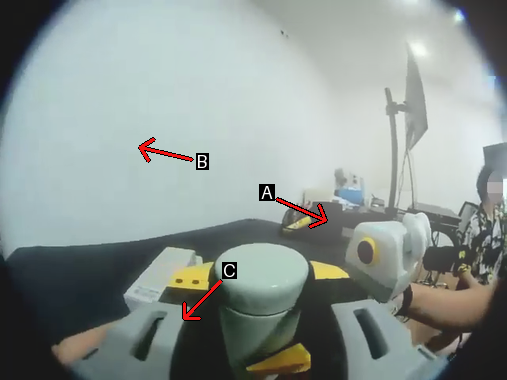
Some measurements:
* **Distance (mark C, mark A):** 58.1cm
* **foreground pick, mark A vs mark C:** Mark C
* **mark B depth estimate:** 45.5cm
